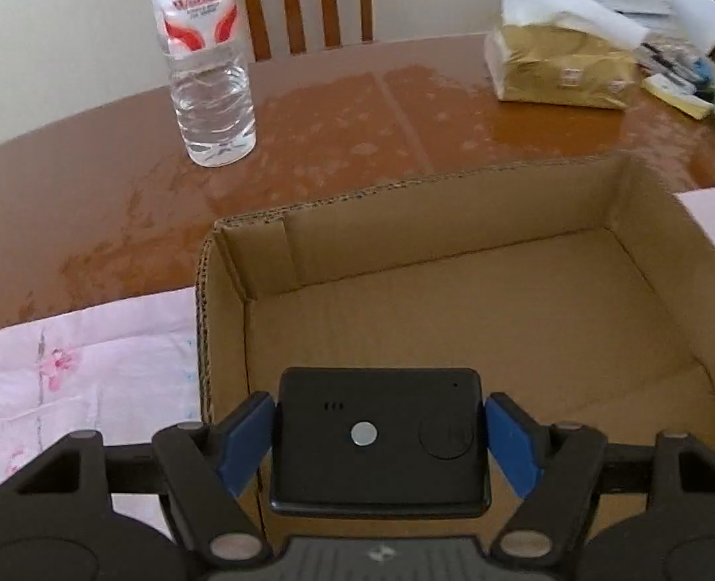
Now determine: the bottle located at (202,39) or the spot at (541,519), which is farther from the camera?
bottle located at (202,39)
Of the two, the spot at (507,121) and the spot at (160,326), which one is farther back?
spot at (507,121)
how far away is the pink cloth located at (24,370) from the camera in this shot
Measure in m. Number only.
0.262
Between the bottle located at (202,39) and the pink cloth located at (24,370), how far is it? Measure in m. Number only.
0.246
